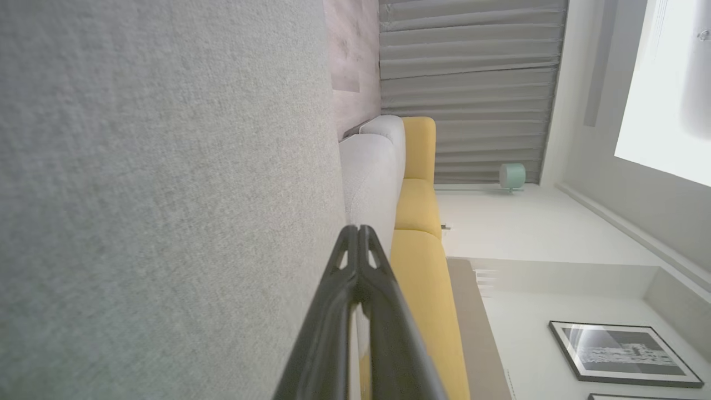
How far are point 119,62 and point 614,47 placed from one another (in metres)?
3.888

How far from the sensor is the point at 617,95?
8.122 feet

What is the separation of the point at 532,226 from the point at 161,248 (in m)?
2.847

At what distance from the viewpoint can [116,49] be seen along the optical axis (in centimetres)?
9.4

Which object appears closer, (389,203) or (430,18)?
(389,203)

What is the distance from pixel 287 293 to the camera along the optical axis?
0.215 m

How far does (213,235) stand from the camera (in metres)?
0.140

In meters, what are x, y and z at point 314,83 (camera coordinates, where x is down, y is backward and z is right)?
(-0.133, -0.276, -0.042)

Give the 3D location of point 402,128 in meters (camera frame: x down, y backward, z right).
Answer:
(-0.736, -2.353, 0.407)

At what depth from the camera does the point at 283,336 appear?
0.210 metres

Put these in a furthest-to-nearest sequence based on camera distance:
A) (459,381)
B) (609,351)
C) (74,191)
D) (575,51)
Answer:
(575,51) → (609,351) → (459,381) → (74,191)

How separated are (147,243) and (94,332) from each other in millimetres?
35

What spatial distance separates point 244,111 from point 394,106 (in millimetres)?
3617

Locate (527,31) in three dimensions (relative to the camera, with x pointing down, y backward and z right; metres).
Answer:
(-2.017, -2.923, 1.918)

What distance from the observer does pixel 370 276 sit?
0.077 m

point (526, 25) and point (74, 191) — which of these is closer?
point (74, 191)

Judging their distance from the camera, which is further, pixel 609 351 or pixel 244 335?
pixel 609 351

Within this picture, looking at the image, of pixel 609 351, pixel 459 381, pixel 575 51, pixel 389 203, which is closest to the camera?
pixel 459 381

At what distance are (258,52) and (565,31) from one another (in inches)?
157.97

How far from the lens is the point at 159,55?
0.109 m

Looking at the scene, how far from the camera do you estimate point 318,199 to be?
0.277 meters

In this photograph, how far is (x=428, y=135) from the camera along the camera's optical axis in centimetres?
274.8

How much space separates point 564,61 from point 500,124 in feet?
2.921
